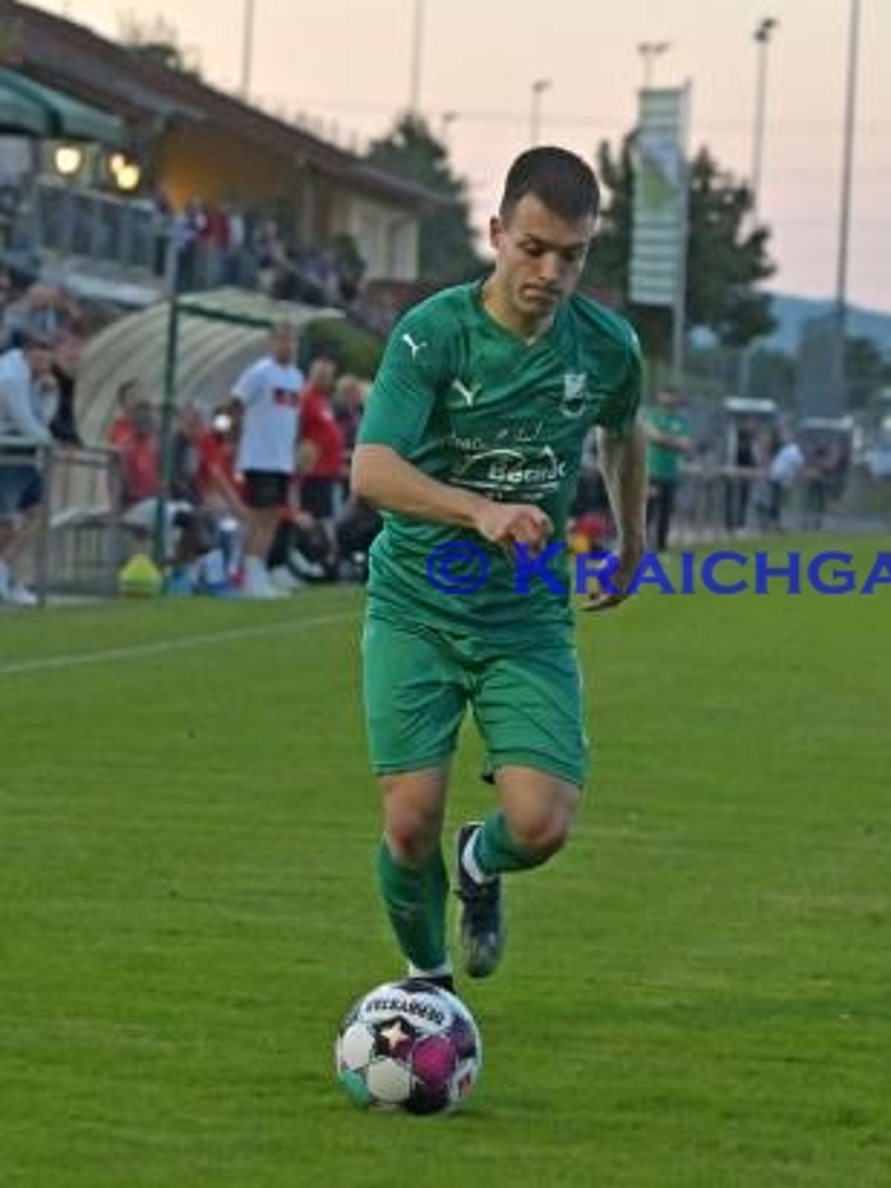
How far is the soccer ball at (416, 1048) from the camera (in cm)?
743.4
